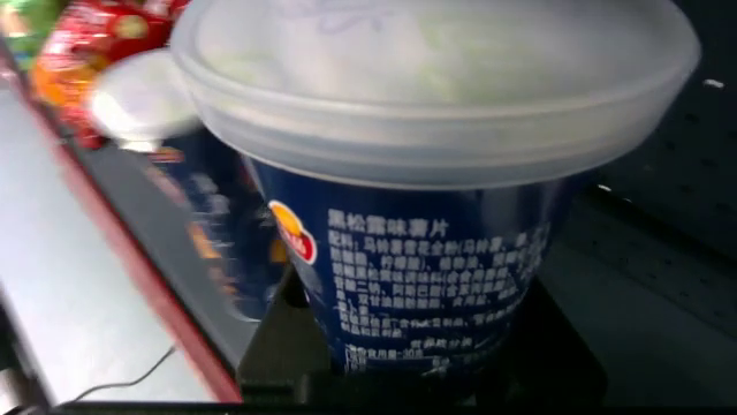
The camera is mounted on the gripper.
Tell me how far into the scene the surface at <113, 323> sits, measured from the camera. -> In camera coordinates, the surface at <113, 323> has a depth of 128 centimetres.
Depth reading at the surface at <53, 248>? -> The surface at <53, 248> sits 147 centimetres from the camera.
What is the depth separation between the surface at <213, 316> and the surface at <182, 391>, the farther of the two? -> Seen from the camera, the surface at <182, 391> lies further off than the surface at <213, 316> by about 82 centimetres.
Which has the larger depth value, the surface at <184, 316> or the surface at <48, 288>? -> Of the surface at <184, 316> and the surface at <48, 288>, the one with the larger depth is the surface at <48, 288>.
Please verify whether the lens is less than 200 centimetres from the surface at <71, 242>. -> yes
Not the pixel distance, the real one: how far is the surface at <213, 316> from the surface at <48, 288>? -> Measured in 3D, the distance from the surface at <213, 316> to the surface at <48, 288> is 148 centimetres.
